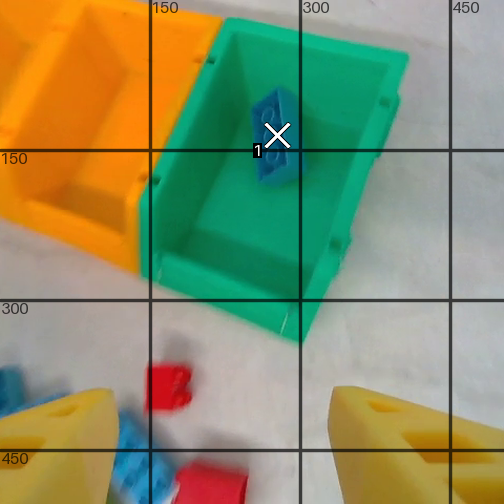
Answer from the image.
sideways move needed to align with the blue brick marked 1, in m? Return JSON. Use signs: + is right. {"right_m": 0.042}
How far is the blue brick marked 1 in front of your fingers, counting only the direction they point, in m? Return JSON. {"estimate_m": 0.232}
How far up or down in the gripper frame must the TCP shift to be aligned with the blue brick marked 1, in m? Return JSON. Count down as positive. {"down_m": -0.018}
